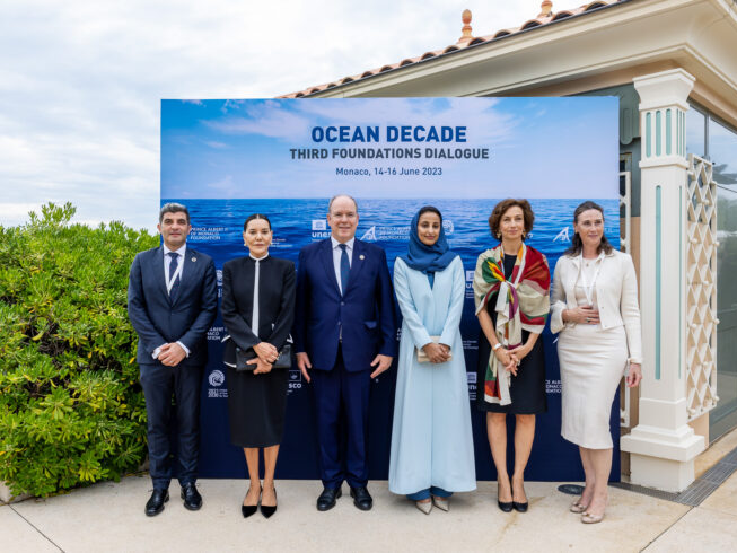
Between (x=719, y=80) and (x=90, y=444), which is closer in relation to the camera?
(x=90, y=444)

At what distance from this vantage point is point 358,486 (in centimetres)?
337

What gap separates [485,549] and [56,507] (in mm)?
2549

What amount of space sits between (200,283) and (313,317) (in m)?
0.71

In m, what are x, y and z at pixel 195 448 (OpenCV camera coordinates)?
(-1.06, 1.06, 3.33)

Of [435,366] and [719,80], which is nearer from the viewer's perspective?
[435,366]

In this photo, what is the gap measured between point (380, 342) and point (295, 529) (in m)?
1.17

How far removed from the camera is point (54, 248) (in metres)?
3.78

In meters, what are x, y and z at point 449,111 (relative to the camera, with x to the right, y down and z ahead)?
(0.55, -1.13, 3.74)

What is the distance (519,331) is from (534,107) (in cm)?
159

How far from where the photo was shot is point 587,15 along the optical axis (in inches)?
143

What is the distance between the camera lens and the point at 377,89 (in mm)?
4665

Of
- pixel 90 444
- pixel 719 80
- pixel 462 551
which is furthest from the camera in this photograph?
pixel 719 80

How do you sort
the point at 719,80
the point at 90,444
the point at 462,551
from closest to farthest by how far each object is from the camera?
the point at 462,551 → the point at 90,444 → the point at 719,80

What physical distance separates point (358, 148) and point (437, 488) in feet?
7.42

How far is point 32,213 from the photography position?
409 centimetres

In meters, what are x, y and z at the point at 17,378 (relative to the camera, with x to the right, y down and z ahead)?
(-2.08, 0.61, 3.17)

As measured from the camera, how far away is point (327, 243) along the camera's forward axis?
3.38 meters

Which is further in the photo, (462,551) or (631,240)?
(631,240)

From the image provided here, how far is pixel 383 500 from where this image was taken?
3.43 metres

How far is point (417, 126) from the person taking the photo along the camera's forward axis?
3.74 meters

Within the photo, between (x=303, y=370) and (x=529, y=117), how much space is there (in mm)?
2261

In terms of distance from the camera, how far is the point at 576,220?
3263 mm
